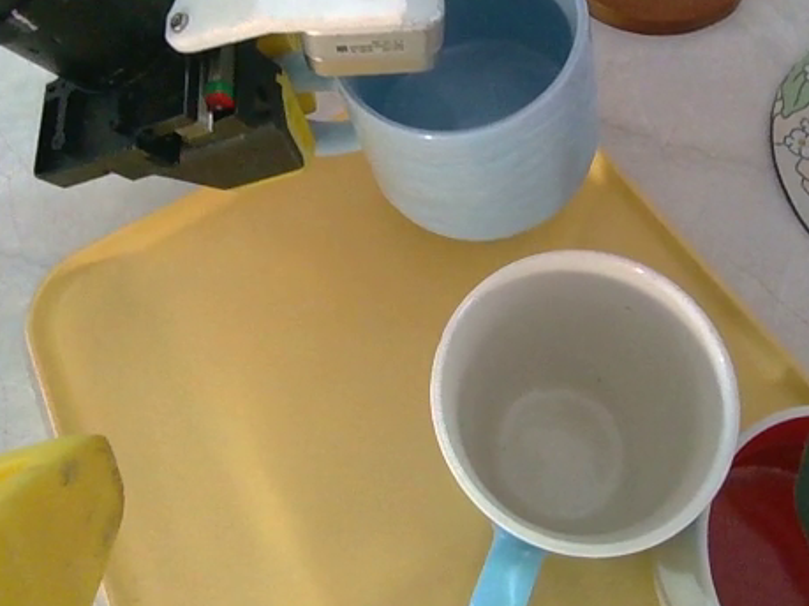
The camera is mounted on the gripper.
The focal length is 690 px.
Shifting the red-lined cup located at column 741, row 568 which way, left or right in the camera view, would widen the horizontal gap between it and the white cup located at column 584, row 391?
=> Right
From the wrist camera's view, on which side of the gripper, right or left, could another object sit without sharing the red-lined cup located at column 741, row 568's side?
=> Left
If the gripper swept sideways toward the white cup located at column 584, row 391, which of its sides, right or left, would the gripper reach first, as seen from the camera?
=> Left
In a per-half count of items, which half's total, right or left, does the yellow tray located at column 247, row 337 add to?
=> Left
If one arm comes in from the left edge of the photo and another from the right, which arm is farther from the yellow tray located at column 247, row 337, left or right?
=> Right
